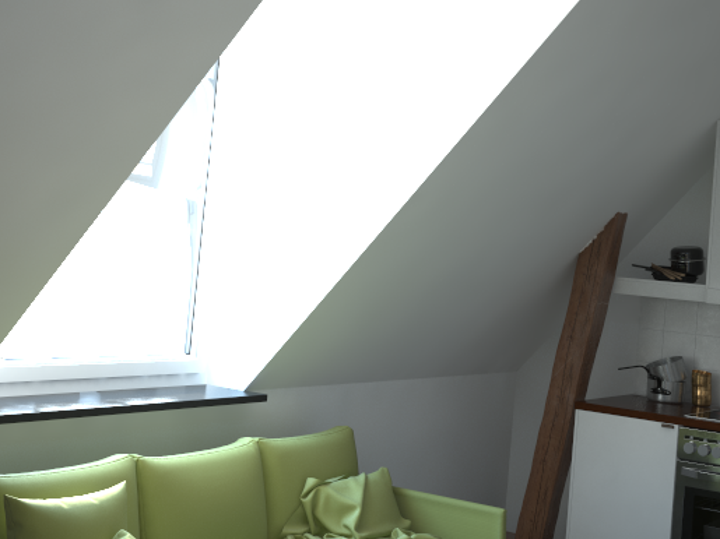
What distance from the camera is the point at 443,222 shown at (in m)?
5.05

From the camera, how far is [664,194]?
6435 mm

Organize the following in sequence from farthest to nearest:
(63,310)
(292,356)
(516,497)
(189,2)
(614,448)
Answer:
(63,310) > (516,497) > (614,448) > (292,356) > (189,2)

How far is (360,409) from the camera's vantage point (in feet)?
19.1

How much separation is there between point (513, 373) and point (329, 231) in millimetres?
2555

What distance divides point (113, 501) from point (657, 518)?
3035 mm

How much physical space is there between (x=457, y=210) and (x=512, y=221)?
51 centimetres

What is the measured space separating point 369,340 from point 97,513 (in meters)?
2.01

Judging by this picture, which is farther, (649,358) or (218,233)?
(649,358)

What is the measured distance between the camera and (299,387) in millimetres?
5419

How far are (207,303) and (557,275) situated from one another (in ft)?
6.68

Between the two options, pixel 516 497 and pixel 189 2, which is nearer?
pixel 189 2

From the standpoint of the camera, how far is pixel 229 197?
512 centimetres

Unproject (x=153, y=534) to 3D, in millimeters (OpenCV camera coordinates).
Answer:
(-674, 860, 4156)

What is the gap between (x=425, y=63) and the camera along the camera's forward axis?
4.67 metres

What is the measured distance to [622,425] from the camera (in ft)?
19.7

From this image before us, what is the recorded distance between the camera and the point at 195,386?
5.11m

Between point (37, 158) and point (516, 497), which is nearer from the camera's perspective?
point (37, 158)

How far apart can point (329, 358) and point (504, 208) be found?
0.99 meters

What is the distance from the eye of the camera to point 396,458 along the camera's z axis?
6.13 m

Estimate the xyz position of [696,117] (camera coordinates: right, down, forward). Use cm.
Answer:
(162, -73, 589)

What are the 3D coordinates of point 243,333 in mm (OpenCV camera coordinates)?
(-472, 256, 5109)

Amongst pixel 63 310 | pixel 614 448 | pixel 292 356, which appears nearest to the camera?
pixel 292 356
